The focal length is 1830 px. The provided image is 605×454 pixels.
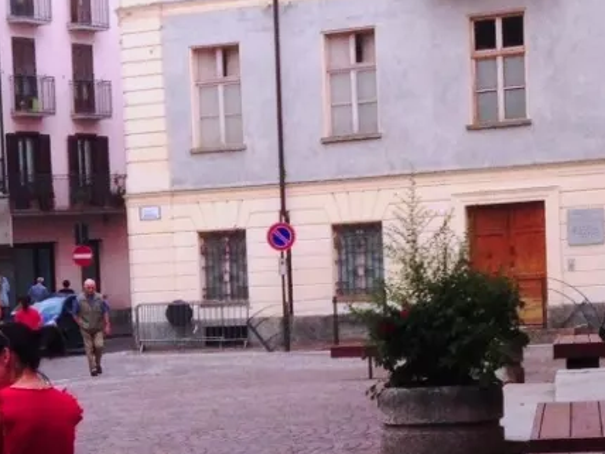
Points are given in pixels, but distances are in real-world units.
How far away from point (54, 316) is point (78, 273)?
15.2 meters

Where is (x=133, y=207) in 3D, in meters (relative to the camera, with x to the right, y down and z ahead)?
(-3.71, -0.44, 40.13)

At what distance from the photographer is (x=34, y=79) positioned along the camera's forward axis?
58.2 m

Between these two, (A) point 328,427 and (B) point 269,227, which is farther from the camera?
(B) point 269,227

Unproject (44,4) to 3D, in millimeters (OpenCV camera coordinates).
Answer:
(-8362, -7194, 59176)

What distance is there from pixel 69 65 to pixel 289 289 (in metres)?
24.2

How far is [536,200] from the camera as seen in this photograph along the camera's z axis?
36.3 m

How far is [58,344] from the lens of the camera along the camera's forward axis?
42168 millimetres

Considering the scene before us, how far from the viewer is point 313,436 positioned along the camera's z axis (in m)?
16.4

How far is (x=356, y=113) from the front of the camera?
38013mm

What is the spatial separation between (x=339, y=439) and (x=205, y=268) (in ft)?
77.4

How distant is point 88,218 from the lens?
6038 cm

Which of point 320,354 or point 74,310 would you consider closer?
point 320,354

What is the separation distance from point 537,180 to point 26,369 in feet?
96.3

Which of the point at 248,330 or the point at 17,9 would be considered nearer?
the point at 248,330

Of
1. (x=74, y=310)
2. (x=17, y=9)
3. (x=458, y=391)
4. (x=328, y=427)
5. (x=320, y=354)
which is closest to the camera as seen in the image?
(x=458, y=391)

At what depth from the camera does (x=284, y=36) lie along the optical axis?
3840 centimetres

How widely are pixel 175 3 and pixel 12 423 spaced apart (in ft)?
107

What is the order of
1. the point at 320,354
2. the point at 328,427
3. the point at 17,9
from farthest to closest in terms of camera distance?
the point at 17,9 → the point at 320,354 → the point at 328,427

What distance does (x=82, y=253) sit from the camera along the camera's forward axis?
5390 cm

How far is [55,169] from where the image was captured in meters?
59.1

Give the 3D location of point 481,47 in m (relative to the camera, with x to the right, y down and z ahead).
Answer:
(3.58, -3.60, 36.90)

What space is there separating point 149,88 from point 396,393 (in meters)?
27.5
